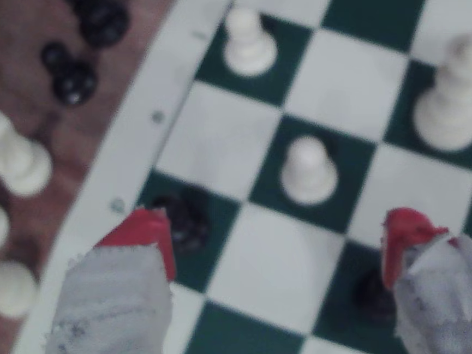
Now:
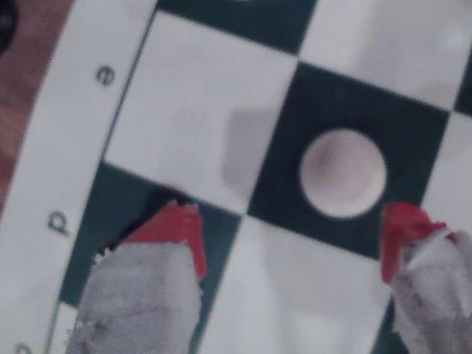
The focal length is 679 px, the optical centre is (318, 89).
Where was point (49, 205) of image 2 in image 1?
[113, 194]
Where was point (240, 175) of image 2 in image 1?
[242, 179]
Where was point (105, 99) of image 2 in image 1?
[157, 131]
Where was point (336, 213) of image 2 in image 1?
[305, 202]
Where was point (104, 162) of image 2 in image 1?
[154, 168]
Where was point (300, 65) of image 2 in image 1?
[284, 114]
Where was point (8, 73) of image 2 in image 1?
[87, 115]
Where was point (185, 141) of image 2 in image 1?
[209, 158]
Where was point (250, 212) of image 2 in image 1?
[249, 200]
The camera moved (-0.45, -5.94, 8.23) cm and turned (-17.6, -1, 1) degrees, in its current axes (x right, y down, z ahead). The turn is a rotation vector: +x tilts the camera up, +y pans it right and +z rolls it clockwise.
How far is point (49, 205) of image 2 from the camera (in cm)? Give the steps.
Match in image 1: (113, 194)
Lens distortion: too large to triangulate
Depth by eye ≈ 15.0 cm
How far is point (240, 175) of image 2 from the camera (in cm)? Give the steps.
Match in image 1: (242, 179)
Lens distortion: small
With the camera's turn undone = (242, 179) rotated by (17.6, 1, -1) degrees = (253, -30)
Disparity in y = -30 − 175 = -205 px
Pixels from centre = -30 − 89 = -119 px
Depth = (focal length × move down − pixels from centre × move ahead) / disparity = (679 × (-5.94) − (-119) × 8.23) / (-205) = (-4033.26 − (-979.37)) / (-205) = -3053.89 / (-205) = 14.9 cm
